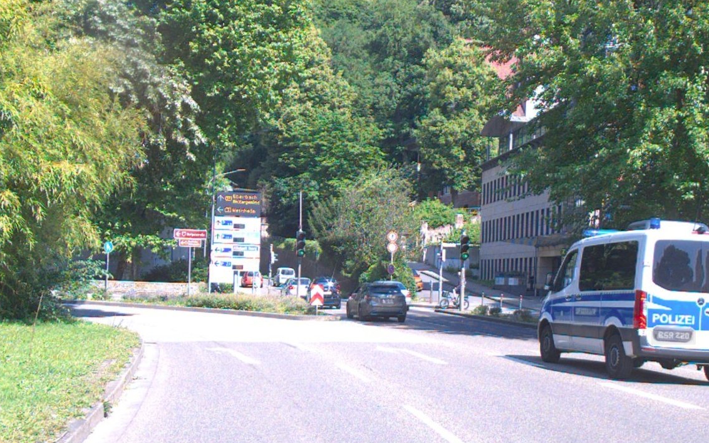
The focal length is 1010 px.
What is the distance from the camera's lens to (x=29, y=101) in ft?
70.8

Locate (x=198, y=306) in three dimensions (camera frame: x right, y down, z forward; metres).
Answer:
(-6.91, 3.61, 44.53)

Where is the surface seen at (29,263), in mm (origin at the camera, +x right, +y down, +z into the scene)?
(-7481, 910, 22964)

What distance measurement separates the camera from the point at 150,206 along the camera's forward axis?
6261cm

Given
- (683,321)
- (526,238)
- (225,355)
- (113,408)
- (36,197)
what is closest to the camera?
(113,408)

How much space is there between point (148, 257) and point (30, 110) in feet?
173

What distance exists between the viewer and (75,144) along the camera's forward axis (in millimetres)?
23775

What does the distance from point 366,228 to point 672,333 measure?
48.3 metres

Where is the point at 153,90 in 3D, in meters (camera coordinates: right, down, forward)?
(-6.48, -4.02, 32.60)

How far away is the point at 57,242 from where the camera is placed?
76.0 feet

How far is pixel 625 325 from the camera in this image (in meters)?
16.4

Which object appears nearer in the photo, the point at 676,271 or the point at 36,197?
the point at 676,271

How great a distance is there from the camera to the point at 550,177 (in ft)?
101

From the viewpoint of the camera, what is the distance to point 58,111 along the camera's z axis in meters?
23.0

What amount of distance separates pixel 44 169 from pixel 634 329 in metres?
12.6

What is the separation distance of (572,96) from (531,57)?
172cm

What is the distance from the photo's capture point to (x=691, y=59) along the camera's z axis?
94.6 ft

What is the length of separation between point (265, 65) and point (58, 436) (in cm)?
5315

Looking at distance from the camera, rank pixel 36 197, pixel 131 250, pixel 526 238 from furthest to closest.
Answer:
pixel 526 238 → pixel 131 250 → pixel 36 197

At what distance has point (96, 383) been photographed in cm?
1230

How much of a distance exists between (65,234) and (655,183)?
1746 cm

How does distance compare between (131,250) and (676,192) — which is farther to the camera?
(131,250)

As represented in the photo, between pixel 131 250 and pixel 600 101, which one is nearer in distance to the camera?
pixel 600 101
